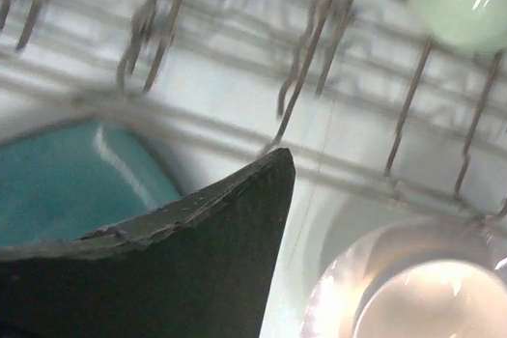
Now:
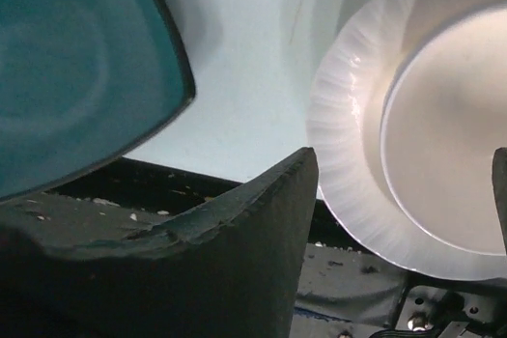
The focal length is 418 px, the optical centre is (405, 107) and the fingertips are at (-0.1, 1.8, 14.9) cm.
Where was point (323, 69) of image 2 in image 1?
[313, 293]
